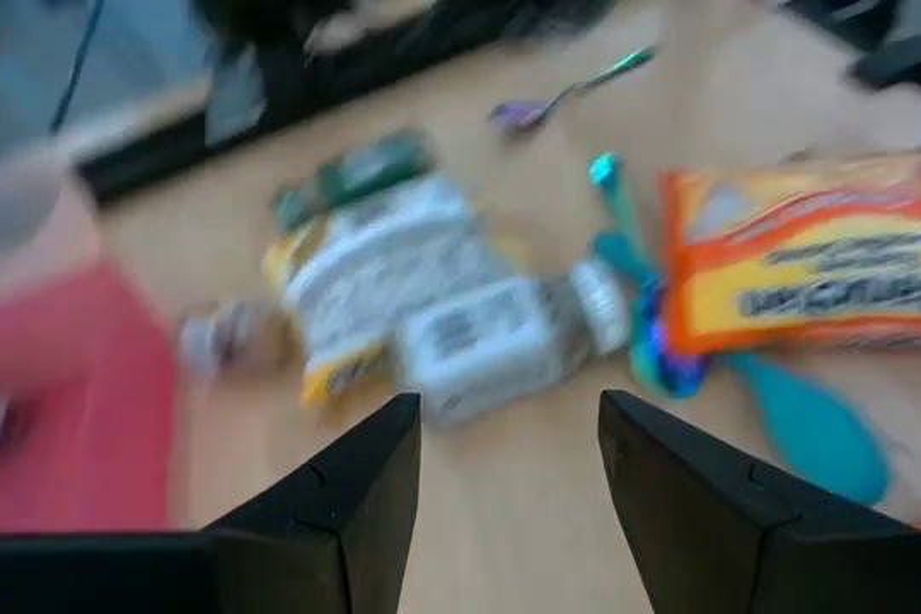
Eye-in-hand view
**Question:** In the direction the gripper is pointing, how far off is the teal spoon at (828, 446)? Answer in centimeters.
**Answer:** 8.8 centimeters

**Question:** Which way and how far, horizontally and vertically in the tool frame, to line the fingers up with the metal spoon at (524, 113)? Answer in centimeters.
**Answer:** 3.9 centimeters right / 5.5 centimeters up

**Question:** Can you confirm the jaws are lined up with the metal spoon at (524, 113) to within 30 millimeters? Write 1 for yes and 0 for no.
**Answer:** 0

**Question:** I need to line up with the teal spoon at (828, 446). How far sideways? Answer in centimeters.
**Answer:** 13.6 centimeters right

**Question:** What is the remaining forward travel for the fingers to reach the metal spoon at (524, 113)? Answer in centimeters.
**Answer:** 32.9 centimeters

